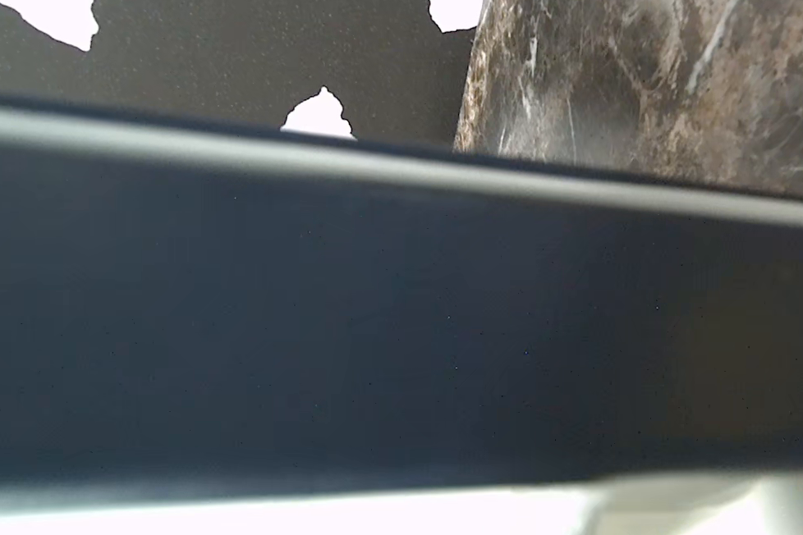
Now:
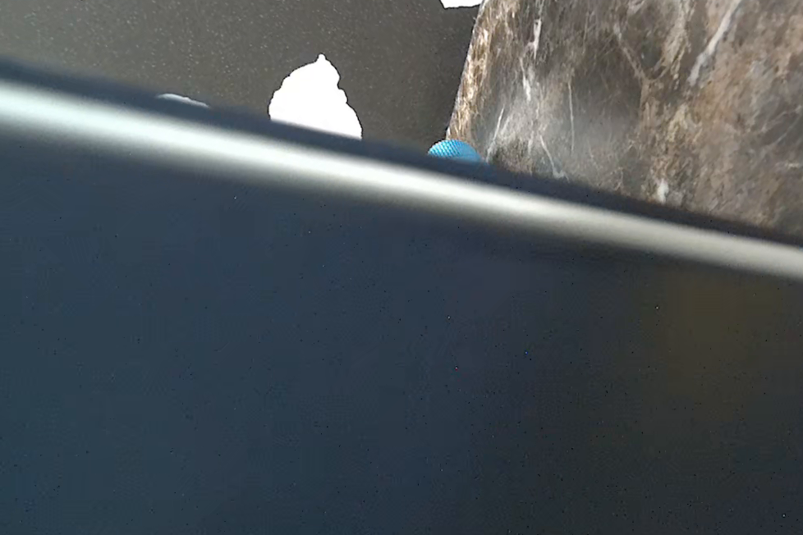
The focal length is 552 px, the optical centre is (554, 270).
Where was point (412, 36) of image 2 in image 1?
[412, 63]
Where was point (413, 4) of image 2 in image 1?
[411, 31]
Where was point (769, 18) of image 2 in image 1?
[764, 21]
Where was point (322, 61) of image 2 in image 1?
[324, 93]
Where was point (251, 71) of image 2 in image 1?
[256, 109]
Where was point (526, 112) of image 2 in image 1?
[527, 130]
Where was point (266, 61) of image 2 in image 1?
[270, 97]
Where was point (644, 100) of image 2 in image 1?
[644, 111]
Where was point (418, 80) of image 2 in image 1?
[420, 105]
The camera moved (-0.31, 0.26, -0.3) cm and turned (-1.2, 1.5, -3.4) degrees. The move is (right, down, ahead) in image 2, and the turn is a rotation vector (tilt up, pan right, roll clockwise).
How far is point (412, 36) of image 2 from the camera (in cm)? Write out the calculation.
Same point in image 1: (412, 63)
Lens distortion: small, but non-square pixels can throw off triangulation
Estimated depth ≈ 42.4 cm
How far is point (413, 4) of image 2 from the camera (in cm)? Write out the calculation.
Same point in image 1: (411, 31)
Lens distortion: small, but non-square pixels can throw off triangulation
Estimated depth ≈ 40.0 cm
